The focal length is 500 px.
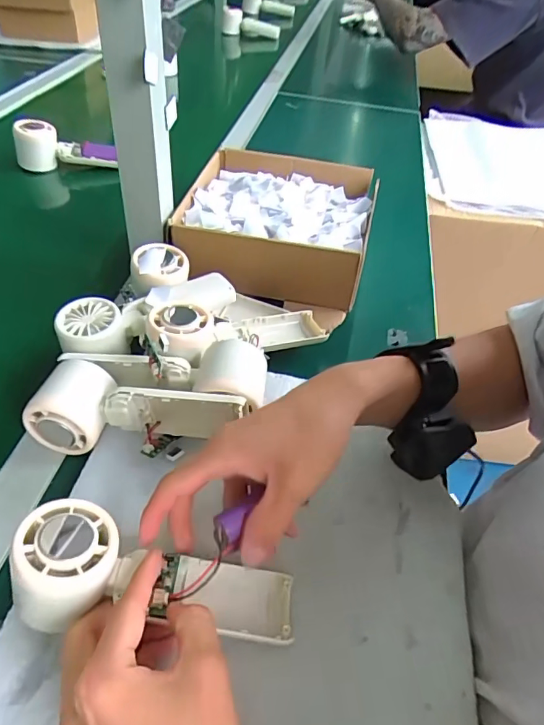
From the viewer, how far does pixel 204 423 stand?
14.95 inches

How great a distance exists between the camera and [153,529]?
0.285 m

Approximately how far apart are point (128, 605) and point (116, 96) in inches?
15.54

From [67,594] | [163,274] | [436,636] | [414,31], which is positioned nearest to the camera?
[67,594]

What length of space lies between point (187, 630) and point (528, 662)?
0.177m

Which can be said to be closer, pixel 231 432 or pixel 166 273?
pixel 231 432

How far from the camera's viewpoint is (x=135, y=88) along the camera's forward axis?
42.0 centimetres

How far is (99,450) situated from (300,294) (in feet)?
0.862

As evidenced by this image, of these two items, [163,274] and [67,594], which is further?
[163,274]

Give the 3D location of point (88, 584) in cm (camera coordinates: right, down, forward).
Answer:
(-9.8, 11.9, 25.7)

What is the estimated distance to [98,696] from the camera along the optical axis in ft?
0.681

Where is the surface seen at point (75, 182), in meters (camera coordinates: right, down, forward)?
(-0.295, -0.270, 0.738)

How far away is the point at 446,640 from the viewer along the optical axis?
0.295m

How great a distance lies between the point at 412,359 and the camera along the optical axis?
1.121 feet

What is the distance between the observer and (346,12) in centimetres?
156.9

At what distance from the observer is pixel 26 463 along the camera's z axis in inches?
14.61

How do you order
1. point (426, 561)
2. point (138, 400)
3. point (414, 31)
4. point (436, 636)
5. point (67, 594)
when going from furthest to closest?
1. point (414, 31)
2. point (138, 400)
3. point (426, 561)
4. point (436, 636)
5. point (67, 594)

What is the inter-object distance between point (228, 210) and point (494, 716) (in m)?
0.480

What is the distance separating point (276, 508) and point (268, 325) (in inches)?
8.97

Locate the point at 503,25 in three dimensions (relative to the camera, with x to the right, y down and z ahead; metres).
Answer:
(0.503, -0.734, 1.122)

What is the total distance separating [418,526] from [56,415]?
0.884 ft

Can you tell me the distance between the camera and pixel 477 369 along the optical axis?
38.7cm
